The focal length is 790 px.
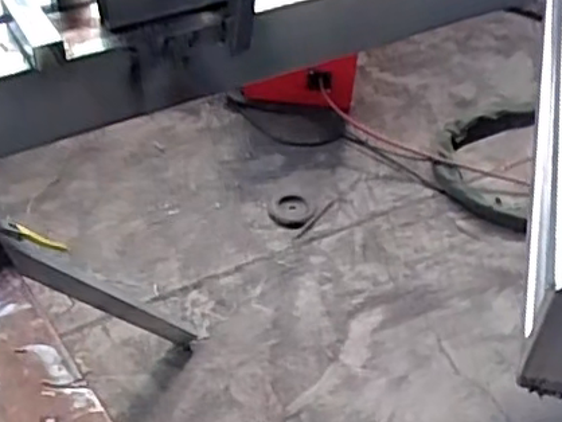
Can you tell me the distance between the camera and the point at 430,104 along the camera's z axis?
196.7cm

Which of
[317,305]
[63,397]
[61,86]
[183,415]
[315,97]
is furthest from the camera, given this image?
[315,97]

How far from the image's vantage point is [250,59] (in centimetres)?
73.9

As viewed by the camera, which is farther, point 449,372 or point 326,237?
point 326,237

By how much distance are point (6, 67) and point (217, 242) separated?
2.943ft

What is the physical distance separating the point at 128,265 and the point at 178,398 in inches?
11.85

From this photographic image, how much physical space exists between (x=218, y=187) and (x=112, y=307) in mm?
503

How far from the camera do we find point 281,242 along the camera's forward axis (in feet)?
5.04

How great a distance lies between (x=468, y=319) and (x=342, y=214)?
0.34 metres

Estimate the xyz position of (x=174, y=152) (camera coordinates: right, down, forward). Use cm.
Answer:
(-23.1, -12.6, 171.1)

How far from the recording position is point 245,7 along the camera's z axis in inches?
28.12

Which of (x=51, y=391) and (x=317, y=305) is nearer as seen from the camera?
(x=51, y=391)

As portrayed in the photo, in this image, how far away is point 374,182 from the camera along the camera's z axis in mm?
1669

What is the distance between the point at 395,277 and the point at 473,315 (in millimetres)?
159

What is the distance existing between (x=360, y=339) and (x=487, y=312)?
0.24 metres

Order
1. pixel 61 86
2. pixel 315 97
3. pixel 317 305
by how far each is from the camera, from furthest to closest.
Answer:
1. pixel 315 97
2. pixel 317 305
3. pixel 61 86

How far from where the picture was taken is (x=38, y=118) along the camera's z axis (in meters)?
0.68

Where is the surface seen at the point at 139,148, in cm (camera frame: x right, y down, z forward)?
(-29.9, -13.2, 167.1)

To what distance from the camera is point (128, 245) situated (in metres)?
1.50

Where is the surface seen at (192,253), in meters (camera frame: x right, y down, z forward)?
(-0.167, 0.080, 1.500)

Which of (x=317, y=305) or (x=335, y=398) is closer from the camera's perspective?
(x=335, y=398)

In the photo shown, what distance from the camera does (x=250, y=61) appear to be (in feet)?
2.43

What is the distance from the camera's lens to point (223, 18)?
712mm
